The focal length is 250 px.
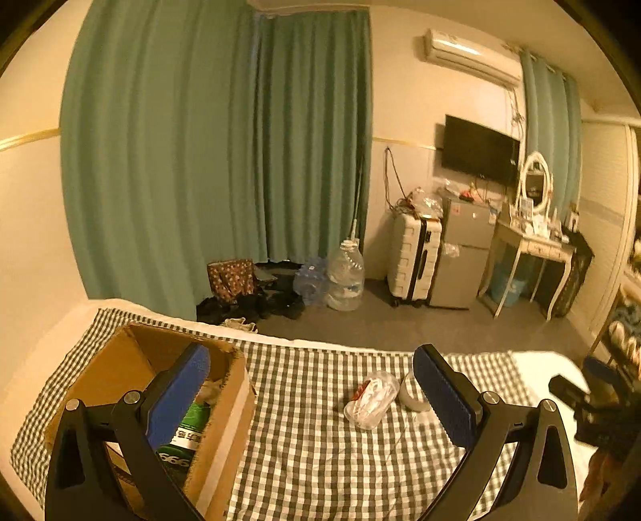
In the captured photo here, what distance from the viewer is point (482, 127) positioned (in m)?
1.260

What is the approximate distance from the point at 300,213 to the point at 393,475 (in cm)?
190.5

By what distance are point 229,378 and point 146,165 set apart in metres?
0.970

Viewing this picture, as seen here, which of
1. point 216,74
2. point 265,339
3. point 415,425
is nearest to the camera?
point 415,425

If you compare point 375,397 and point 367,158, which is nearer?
point 375,397

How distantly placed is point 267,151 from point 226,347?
6.049 feet

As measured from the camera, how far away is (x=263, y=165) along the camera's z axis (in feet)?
5.988

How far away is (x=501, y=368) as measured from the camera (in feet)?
1.276

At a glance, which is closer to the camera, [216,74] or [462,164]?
[216,74]

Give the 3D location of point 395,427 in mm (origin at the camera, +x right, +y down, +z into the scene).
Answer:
(135, 245, 324)

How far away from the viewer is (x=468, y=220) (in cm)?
133.6

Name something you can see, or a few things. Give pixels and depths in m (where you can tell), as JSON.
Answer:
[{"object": "open cardboard box", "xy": [119, 360], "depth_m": 0.287}, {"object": "television", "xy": [478, 150], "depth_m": 1.350}, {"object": "white suitcase", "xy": [412, 261], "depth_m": 1.512}, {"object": "green packet", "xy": [192, 425], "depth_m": 0.223}, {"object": "small fridge", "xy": [464, 252], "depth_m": 1.411}, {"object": "dressing table", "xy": [533, 244]}]

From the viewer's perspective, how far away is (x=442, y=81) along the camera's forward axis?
1.244 m

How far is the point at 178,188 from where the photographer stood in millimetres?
1055

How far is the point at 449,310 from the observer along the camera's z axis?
161.9cm

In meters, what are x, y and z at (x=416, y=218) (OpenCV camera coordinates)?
(0.665, -0.354, 1.432)

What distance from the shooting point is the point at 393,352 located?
1.532 ft

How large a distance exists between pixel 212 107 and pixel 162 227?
2.644 ft
